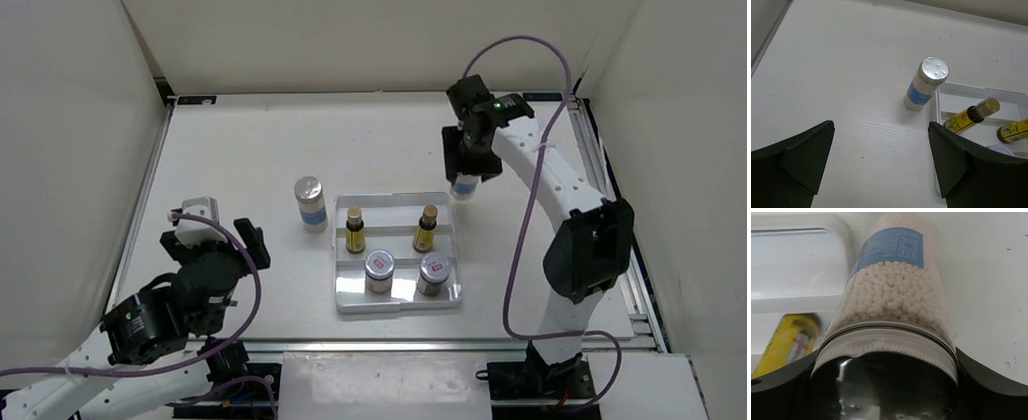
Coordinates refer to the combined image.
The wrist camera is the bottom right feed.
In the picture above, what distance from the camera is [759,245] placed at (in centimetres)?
23.9

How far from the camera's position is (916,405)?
0.293 feet

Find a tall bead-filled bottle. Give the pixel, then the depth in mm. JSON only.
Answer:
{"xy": [896, 288], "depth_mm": 104}

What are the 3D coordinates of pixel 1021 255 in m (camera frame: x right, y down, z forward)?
(0.150, -0.069, 0.254)

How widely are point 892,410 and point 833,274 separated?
19.6 cm

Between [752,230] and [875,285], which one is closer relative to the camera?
[875,285]

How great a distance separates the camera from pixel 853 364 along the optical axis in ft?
0.26

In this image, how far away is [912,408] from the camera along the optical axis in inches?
3.57

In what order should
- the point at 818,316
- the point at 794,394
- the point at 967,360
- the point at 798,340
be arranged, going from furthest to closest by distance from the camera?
1. the point at 818,316
2. the point at 798,340
3. the point at 967,360
4. the point at 794,394

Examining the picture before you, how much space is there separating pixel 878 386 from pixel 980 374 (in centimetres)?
3.7

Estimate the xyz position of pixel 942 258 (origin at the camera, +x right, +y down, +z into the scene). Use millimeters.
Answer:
(59, -64, 255)

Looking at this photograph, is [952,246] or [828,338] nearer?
[828,338]

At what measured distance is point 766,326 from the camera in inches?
11.51

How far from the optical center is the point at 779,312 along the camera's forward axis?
0.927 ft

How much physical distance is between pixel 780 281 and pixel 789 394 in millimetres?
218

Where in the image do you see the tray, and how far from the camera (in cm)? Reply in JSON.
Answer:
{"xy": [777, 225], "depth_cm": 20.7}

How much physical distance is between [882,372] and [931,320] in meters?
0.03

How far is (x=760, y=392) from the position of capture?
6.0 centimetres

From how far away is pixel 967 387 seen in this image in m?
0.07
